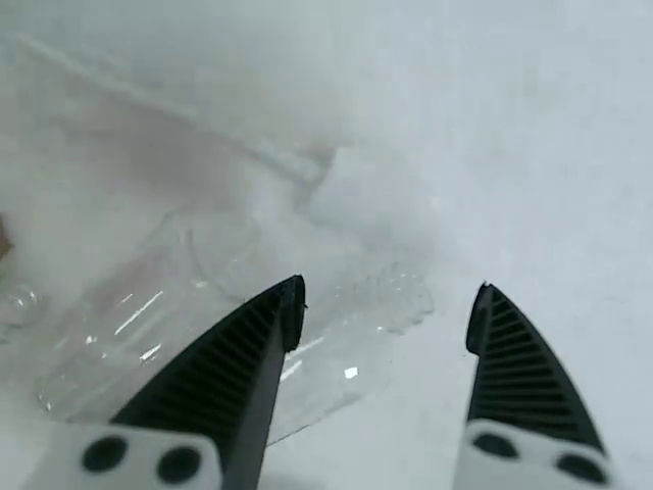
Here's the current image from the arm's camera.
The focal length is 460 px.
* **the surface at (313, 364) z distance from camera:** 19 centimetres.
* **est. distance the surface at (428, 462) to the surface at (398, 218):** 15 centimetres.
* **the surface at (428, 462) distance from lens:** 23 centimetres.
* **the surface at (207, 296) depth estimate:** 17 centimetres.
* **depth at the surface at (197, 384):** 9 centimetres.
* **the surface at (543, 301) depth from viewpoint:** 16 centimetres.
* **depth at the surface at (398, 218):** 15 centimetres.
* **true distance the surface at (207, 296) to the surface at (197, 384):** 8 centimetres.
